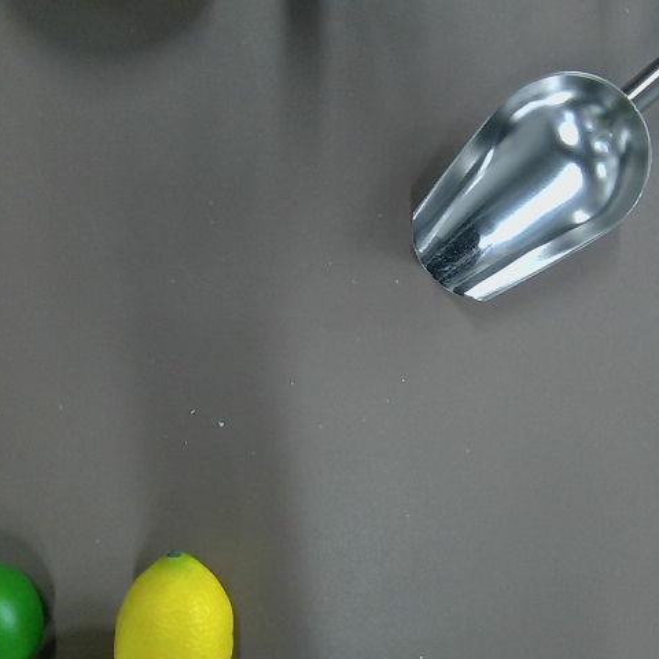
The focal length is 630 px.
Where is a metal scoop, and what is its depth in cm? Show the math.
Pixel: (530, 186)
Edges: (540, 79), (645, 184)
Size in the image = √((645 − 540)² + (184 − 79)²) = 148 px
Real size ≈ 8.6 cm
Distance from the camera = focal length × real size / size in the image = 630 × 8.6 / 148 = 36.6 cm
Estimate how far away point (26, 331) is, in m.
0.397
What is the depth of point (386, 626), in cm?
41.1
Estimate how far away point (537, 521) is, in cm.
41.2
